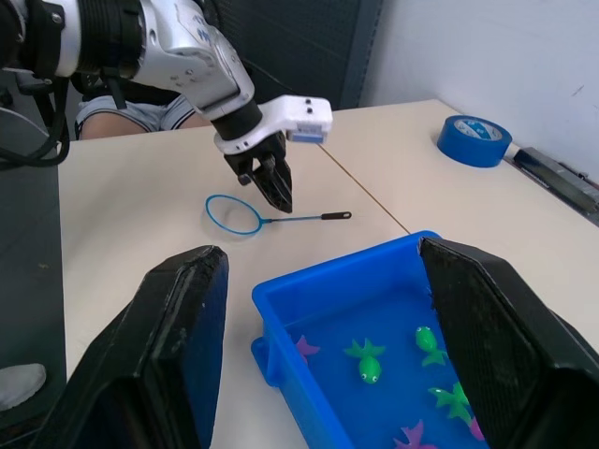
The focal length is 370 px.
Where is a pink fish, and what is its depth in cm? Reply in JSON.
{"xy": [413, 434], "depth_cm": 27.0}
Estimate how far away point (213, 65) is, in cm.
28.7
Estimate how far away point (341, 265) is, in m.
0.312
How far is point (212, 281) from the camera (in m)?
0.078
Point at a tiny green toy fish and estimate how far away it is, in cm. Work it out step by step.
Location: (369, 367)
Edges: (352, 342), (381, 371)
Apparent size = sqrt((381 - 352)**2 + (371 - 342)**2) = 41 px
Physical size ~ 3.4 cm
Distance from the camera = focal length * physical size / apparent size = 370 * 3.4 / 41 = 30.7 cm
